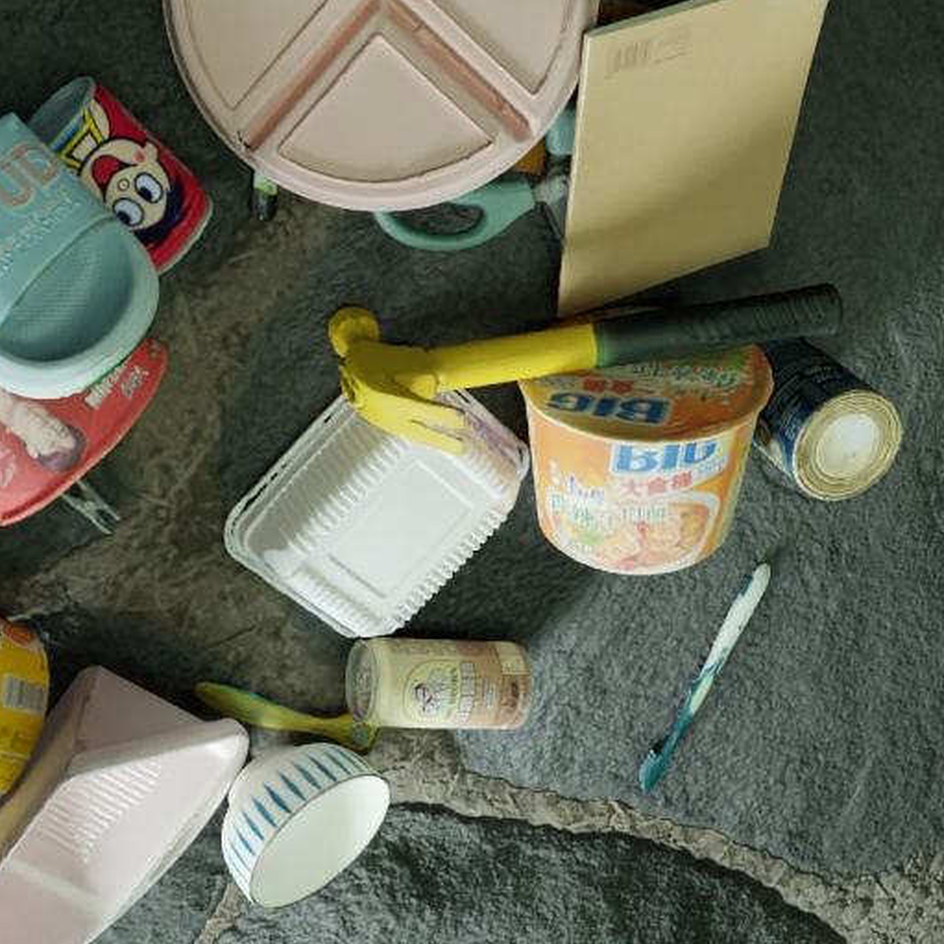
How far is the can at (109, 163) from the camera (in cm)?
90.1
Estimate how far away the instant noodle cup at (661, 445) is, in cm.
103.3
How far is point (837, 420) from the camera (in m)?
1.033
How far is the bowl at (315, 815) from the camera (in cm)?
111.5
